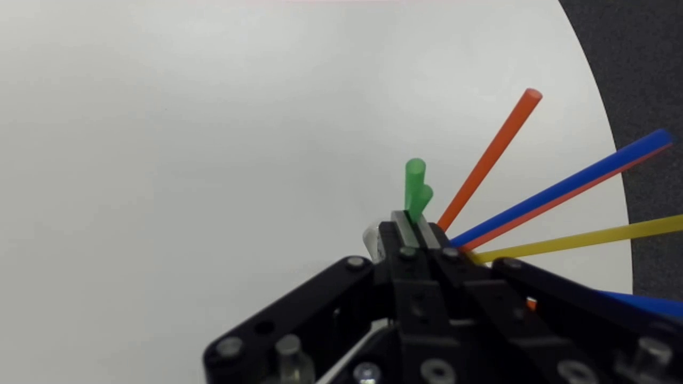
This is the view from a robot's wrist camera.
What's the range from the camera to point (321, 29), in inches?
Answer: 15.8 inches
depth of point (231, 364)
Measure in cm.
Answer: 8.1 centimeters
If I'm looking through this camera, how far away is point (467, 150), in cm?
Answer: 42.3 centimeters
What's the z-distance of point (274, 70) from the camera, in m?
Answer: 0.378 meters
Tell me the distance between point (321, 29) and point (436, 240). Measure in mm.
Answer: 331 millimeters
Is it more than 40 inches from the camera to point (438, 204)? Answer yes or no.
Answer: No
